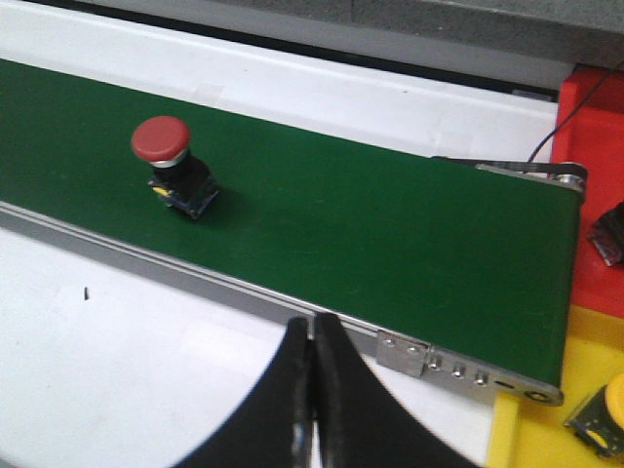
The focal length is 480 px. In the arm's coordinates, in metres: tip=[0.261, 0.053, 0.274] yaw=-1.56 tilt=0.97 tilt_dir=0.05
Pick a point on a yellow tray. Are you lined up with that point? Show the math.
Yellow tray: at (545, 429)
Where the gripper would land if lowered straight down: below the image
Gap right in the image ≈ 0.137 m
Gap up in the image ≈ 0.034 m
Image right, in the arm's axes = (cos(yaw), sin(yaw)) = (cos(-1.56), sin(-1.56)) = (0.011, -1.000)
Image up, in the arm's axes = (-sin(yaw), cos(yaw)) = (1.000, 0.011)
Move = gap right × image right + gap up × image up = 0.137 × (0.011, -1.000) + 0.034 × (1.000, 0.011) = (0.036, -0.137) m
New position = tip + move = (0.261, 0.053) + (0.036, -0.137) = (0.297, -0.084) m
Length of the move = √(0.036² + (-0.137)²) = 0.142 m
Lined up (within 0.02 m)? 0.142 ≥ 0.02, so no
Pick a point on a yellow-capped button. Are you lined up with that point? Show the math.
Yellow-capped button: at (604, 414)
Where the gripper would land if lowered straight down: below the image
Gap right in the image ≈ 0.157 m
Gap up in the image ≈ 0.031 m
Image right, in the arm's axes = (cos(yaw), sin(yaw)) = (cos(-1.56), sin(-1.56)) = (0.011, -1.000)
Image up, in the arm's axes = (-sin(yaw), cos(yaw)) = (1.000, 0.011)
Move = gap right × image right + gap up × image up = 0.157 × (0.011, -1.000) + 0.031 × (1.000, 0.011) = (0.033, -0.157) m
New position = tip + move = (0.261, 0.053) + (0.033, -0.157) = (0.294, -0.104) m
Length of the move = √(0.033² + (-0.157)²) = 0.160 m
Lined up (within 0.02 m)? 0.160 ≥ 0.02, so no
